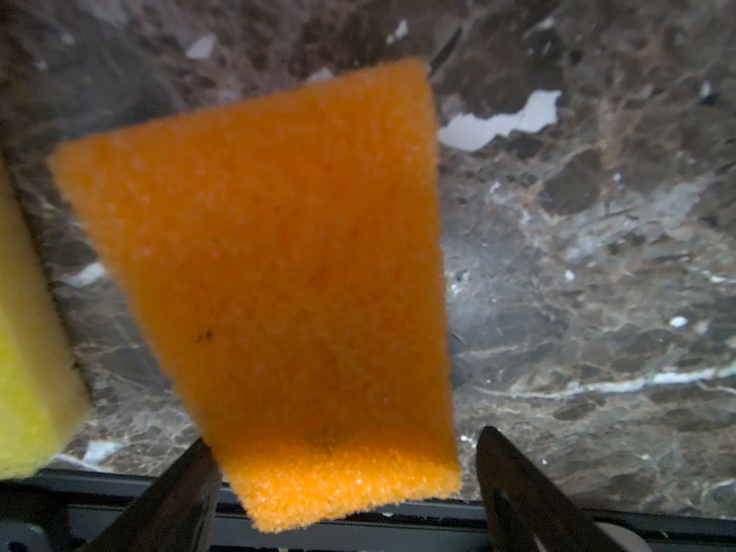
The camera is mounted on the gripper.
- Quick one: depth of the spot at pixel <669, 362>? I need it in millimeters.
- 123 mm
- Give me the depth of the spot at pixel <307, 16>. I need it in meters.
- 0.062 m
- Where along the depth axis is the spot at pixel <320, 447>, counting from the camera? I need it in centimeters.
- 8.1 cm
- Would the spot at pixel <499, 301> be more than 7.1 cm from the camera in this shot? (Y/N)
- Y
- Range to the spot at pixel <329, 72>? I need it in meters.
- 0.067 m
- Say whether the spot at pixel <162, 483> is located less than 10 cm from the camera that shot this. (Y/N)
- Y
